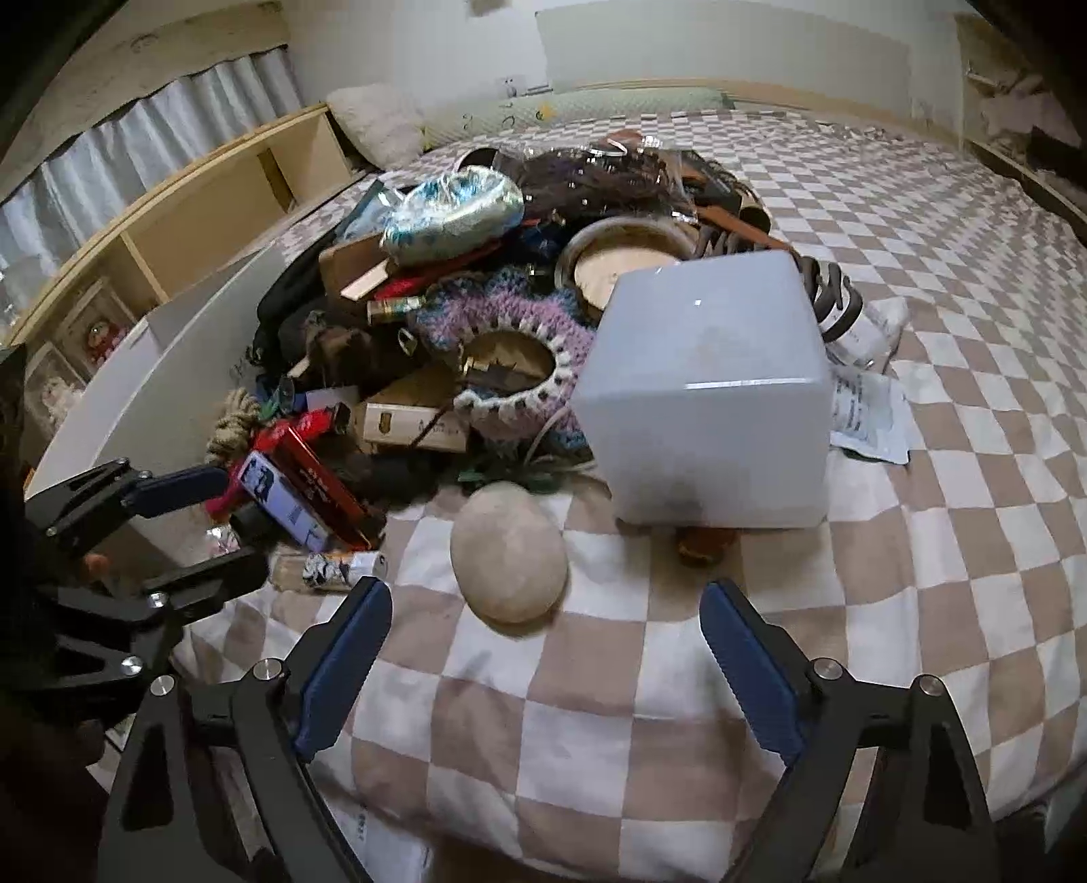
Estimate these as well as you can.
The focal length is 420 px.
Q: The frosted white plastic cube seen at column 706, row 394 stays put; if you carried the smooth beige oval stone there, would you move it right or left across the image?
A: Right
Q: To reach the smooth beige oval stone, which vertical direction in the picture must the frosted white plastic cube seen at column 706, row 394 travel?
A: Down
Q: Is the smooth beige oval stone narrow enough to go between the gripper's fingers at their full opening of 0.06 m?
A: Yes
